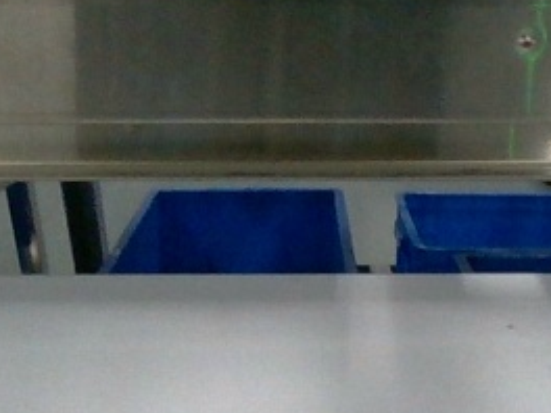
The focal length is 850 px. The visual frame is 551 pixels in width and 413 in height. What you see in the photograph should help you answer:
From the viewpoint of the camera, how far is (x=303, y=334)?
0.468 metres

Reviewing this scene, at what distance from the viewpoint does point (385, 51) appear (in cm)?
42.2

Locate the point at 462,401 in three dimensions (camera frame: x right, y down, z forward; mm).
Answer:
(93, 97, 410)

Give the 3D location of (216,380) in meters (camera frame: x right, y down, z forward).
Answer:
(-0.030, 0.090, 0.431)

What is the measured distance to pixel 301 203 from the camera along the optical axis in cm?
141.3

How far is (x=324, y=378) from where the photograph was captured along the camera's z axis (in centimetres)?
43.0

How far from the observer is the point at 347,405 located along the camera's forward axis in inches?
16.12

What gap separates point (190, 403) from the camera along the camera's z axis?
41.6 centimetres

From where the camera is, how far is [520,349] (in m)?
0.449

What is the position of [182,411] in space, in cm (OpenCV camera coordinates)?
(-4.5, 10.1, 41.1)

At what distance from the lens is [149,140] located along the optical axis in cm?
45.2

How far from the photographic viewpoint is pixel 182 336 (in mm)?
470
